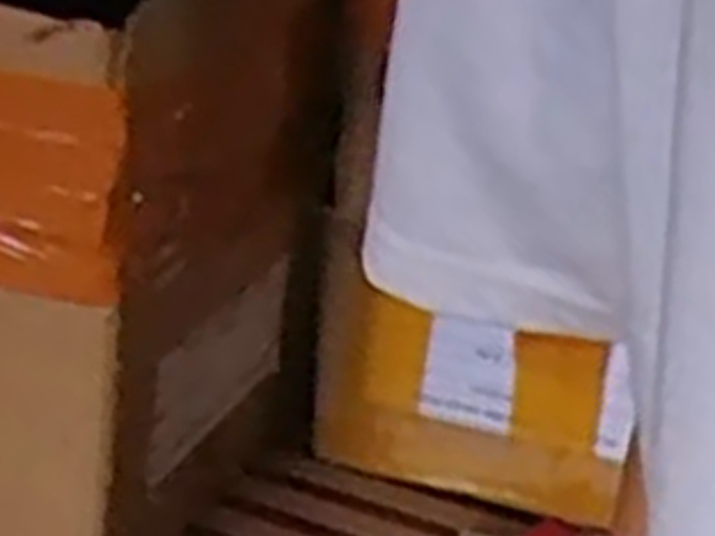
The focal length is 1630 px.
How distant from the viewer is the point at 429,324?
3.064ft

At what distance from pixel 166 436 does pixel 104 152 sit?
179 mm

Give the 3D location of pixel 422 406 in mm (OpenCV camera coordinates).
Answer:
(36, 79, 939)

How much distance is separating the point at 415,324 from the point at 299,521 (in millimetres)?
132

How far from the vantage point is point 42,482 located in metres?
0.750

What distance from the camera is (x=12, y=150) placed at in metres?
0.695

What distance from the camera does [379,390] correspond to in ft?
3.092

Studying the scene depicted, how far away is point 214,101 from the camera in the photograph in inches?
29.85

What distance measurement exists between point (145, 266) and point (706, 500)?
463 mm

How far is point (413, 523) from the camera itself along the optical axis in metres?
0.915

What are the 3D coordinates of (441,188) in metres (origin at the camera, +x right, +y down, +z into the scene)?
(0.019, -0.019, 0.403)

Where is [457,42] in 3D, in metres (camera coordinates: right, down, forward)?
(0.022, -0.051, 0.379)

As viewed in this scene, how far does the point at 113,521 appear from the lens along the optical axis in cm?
76.3

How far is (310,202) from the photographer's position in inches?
35.58

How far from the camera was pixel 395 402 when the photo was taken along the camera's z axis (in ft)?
3.094

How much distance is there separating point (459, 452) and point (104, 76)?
0.356 m
